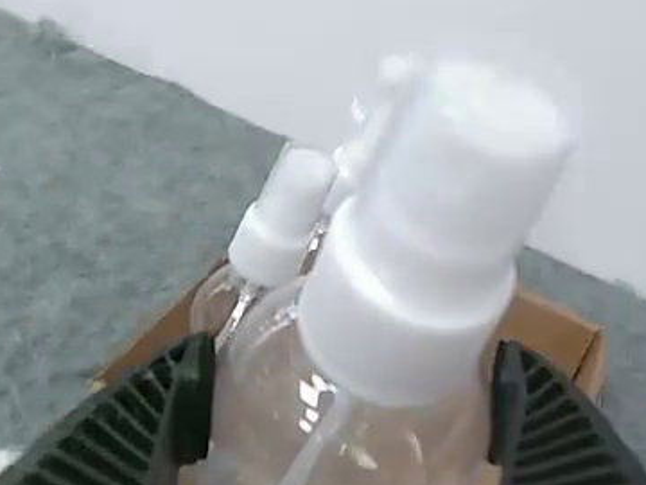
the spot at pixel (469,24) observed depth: 17.5 in
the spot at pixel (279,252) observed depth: 9.6 in
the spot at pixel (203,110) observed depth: 21.4 in
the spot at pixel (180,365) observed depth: 4.6 in
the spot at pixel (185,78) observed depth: 21.9 in
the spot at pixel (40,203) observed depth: 17.1 in
